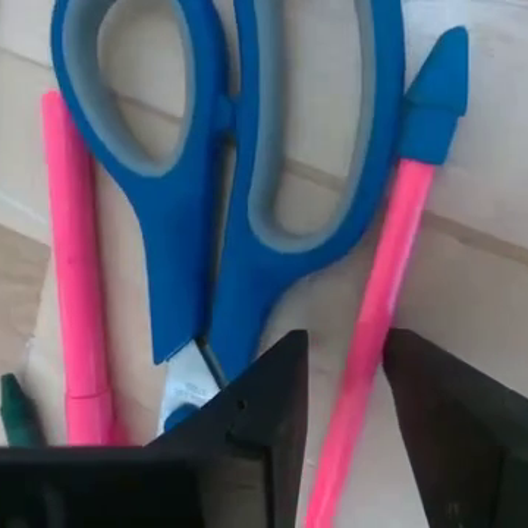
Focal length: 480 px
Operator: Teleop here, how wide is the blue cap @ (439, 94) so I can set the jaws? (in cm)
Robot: 1.1 centimetres
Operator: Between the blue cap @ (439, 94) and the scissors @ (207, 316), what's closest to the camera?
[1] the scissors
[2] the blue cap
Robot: 2
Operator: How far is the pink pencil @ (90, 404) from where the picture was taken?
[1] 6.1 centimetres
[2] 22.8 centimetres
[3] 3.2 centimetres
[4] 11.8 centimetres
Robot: 4
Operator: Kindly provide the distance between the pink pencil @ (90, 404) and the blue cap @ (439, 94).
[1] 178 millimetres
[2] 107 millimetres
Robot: 2
